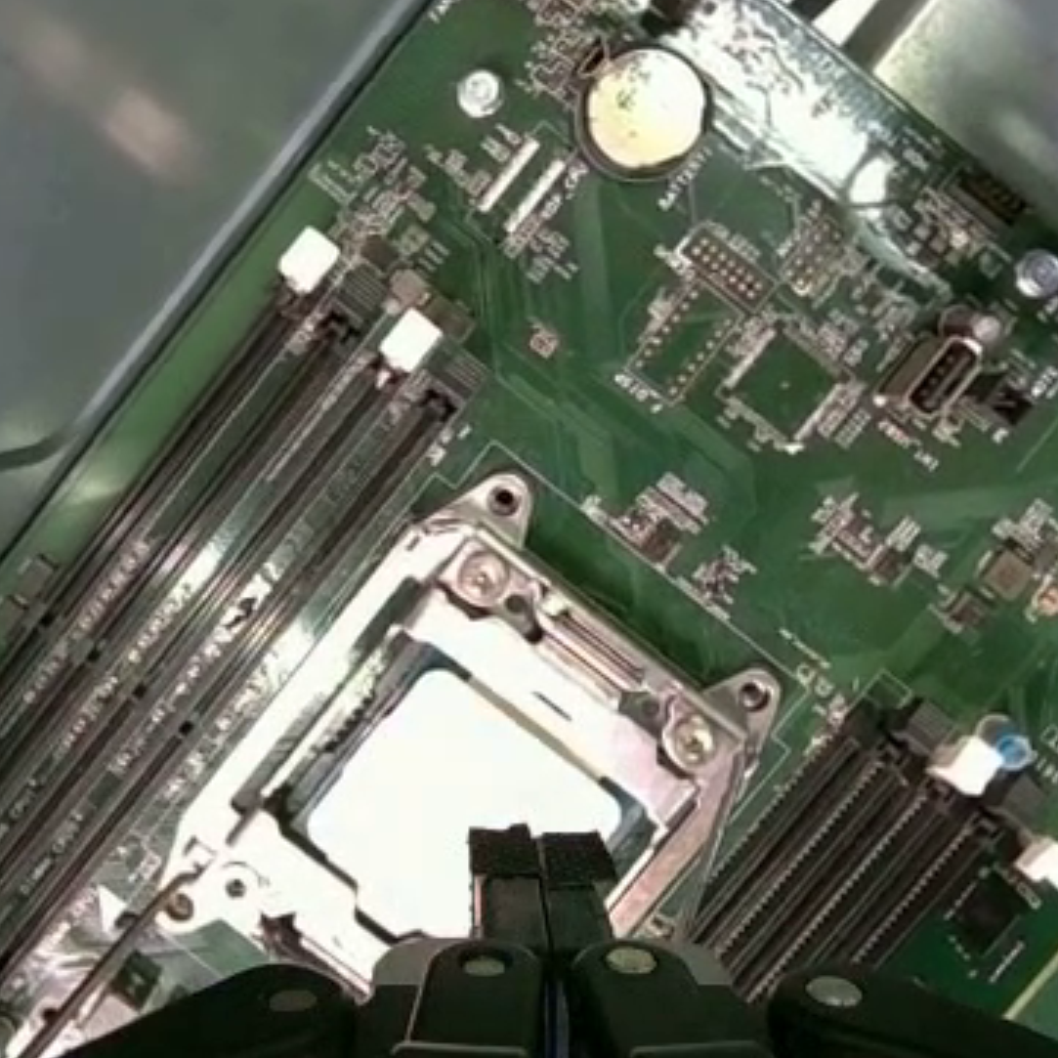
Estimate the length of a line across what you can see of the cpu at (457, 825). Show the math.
Physical size ≈ 4.3 cm
Opposite edges: (379, 923), (531, 733)
Size in the image = √((531 - 379)² + (923 - 733)²) = 243 px
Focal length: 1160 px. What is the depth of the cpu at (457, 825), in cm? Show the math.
Depth = focal length × physical size / size in the image = 1160 × 4.3 / 243 = 20.5 cm
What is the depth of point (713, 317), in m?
0.20
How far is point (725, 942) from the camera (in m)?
0.20
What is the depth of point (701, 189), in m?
0.20
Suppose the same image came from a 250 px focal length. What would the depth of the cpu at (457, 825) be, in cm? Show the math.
Depth = focal length × physical size / size in the image = 250 × 4.3 / 243 = 4.4 cm
